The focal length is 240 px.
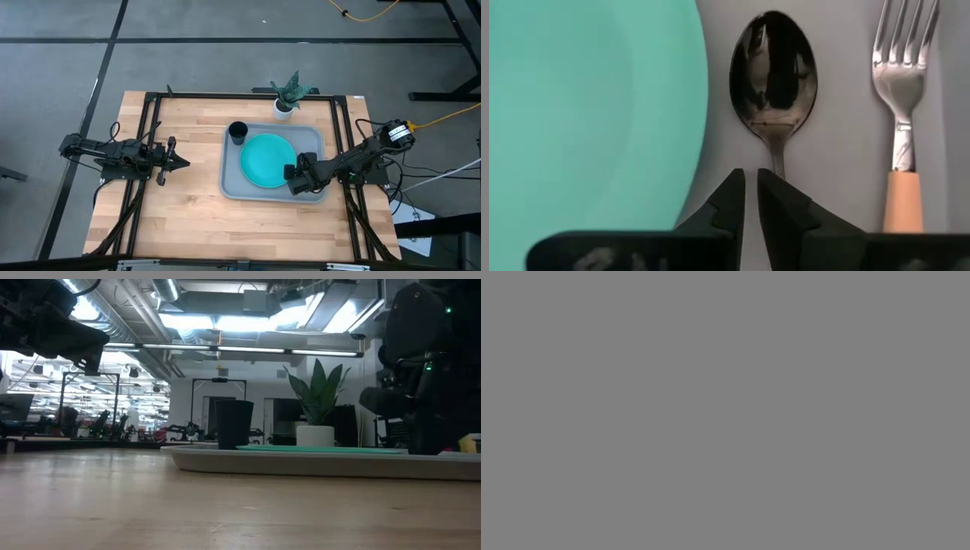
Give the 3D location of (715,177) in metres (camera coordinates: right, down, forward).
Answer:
(-0.006, 0.020, 0.114)

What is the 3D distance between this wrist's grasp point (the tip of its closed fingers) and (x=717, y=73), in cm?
5.1

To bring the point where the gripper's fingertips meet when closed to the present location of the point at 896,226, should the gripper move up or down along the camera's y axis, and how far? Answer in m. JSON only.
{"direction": "down", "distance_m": 0.019}

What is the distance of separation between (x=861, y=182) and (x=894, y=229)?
0.069ft

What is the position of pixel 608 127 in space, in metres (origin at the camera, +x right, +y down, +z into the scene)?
(-0.058, -0.004, 0.119)

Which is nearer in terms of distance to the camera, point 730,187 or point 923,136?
point 730,187

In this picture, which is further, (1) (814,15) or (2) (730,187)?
(1) (814,15)

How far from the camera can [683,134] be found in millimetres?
102

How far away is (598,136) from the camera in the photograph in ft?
0.391

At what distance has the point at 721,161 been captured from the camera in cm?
11.4

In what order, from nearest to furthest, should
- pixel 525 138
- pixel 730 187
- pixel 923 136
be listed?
pixel 730 187
pixel 923 136
pixel 525 138

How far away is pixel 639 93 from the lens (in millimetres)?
118

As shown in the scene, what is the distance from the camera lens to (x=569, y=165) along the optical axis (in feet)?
0.393

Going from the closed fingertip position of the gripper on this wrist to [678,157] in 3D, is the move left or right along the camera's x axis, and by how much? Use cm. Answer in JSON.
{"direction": "left", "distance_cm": 3.1}

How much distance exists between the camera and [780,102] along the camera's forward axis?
105mm

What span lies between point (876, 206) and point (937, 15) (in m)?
0.085

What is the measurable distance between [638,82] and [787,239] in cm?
9.5

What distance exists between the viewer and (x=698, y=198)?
0.375 ft

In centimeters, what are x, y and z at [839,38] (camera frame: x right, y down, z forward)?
(5.1, -4.3, 11.1)

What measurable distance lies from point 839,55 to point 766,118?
4.4 cm

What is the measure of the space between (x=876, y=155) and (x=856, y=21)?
6.1cm

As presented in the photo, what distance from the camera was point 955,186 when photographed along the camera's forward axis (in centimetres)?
9.9

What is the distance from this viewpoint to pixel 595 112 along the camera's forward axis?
12.0 centimetres

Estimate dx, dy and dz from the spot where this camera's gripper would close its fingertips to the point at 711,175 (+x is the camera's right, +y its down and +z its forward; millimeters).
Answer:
(-18, 1, 5)

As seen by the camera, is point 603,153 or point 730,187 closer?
point 730,187

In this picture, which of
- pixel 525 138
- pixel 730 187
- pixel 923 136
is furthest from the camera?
pixel 525 138

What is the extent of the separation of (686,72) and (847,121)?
0.241 feet
